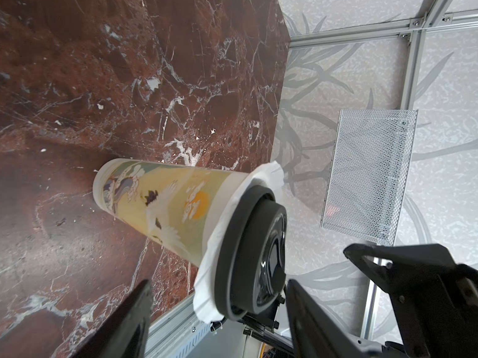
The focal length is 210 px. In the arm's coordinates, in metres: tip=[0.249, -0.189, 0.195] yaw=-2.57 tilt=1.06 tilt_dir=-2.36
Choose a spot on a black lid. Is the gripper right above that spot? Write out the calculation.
Black lid: pixel (250, 265)
Spot straight below the gripper: (37, 202)
Error right in the image ≈ 0.031 m
Error up in the image ≈ -0.008 m
Image right, in the arm's axes = (cos(yaw), sin(yaw)) = (cos(-2.57), sin(-2.57)) = (-0.841, -0.541)
Image up, in the arm's axes = (-sin(yaw), cos(yaw)) = (0.541, -0.841)
Move = error right * image right + error up * image up = 0.031 * (-0.841, -0.541) + (-0.008) * (0.541, -0.841) = (-0.030, -0.010) m
Goal = tip + move = (0.249, -0.189) + (-0.030, -0.010) = (0.219, -0.199) m
Length of the move = sqrt((-0.030)^2 + (-0.010)^2) = 0.032 m
Lined up (within 0.02 m)? 0.032 >= 0.02, so no
